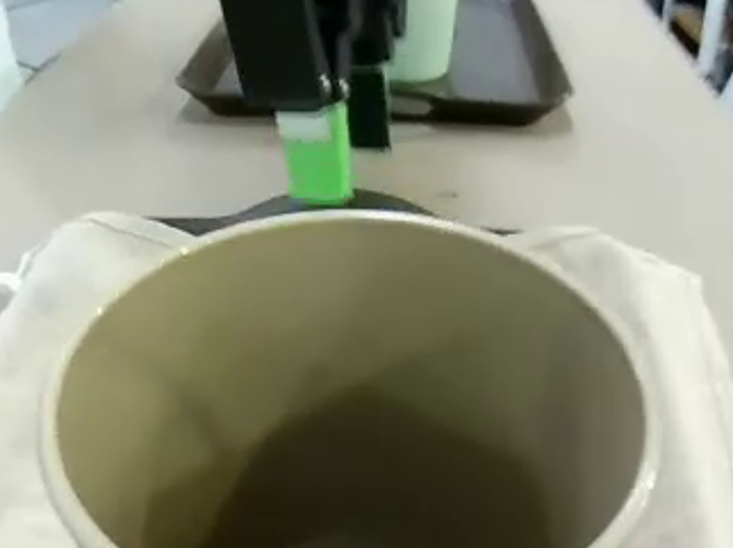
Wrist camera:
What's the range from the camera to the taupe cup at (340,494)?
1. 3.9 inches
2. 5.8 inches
2
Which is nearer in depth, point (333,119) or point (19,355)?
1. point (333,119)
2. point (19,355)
1
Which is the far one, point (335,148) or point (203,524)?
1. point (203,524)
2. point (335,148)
2
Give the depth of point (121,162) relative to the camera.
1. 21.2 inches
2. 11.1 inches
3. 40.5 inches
1
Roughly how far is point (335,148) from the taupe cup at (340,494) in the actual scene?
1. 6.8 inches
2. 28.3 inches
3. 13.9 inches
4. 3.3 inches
1
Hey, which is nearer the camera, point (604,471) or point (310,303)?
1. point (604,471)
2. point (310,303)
1
